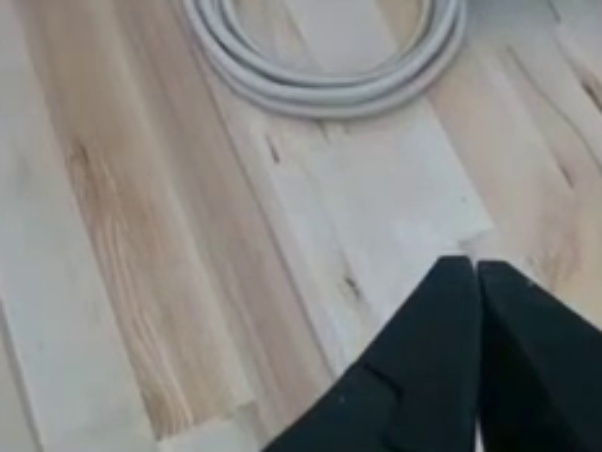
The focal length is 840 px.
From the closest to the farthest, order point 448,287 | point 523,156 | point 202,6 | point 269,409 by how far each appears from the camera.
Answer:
point 448,287
point 269,409
point 523,156
point 202,6

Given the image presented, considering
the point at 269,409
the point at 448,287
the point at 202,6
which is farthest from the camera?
the point at 202,6

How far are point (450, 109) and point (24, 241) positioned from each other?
213 mm

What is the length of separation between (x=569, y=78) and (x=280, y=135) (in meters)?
0.152

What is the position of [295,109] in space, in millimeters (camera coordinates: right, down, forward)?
(-2, -59, 419)

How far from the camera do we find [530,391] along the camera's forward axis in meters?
0.073

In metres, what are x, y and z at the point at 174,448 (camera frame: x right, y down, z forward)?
(-0.052, 0.093, 0.369)

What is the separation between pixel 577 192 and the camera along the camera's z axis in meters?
0.398

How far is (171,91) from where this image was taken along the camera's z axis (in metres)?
0.427

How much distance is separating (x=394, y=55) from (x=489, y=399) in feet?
1.175

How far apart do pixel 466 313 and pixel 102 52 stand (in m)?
0.384

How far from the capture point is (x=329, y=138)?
414 millimetres

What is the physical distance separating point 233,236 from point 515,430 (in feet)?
1.063

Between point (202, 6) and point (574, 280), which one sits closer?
point (574, 280)

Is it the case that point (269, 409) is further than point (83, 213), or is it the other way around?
point (83, 213)

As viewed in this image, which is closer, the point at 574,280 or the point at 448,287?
the point at 448,287

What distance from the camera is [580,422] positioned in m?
0.063

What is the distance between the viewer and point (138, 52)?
43.6 centimetres

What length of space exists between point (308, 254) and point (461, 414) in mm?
329

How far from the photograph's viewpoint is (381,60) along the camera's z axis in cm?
42.8

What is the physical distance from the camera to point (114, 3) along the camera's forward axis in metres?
0.446

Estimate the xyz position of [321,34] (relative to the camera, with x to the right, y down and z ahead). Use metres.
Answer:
(0.012, -0.101, 0.434)

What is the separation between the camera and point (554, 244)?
0.389 m
